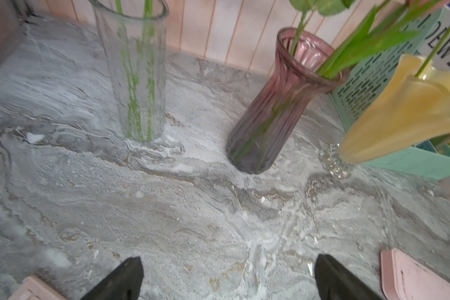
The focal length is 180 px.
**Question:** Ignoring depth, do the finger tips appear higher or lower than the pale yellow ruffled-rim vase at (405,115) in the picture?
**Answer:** lower

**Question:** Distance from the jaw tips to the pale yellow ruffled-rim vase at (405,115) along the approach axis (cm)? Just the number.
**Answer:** 22.2

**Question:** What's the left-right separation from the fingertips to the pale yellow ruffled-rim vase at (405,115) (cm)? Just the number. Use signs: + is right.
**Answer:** +27.8

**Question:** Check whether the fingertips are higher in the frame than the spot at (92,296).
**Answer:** yes

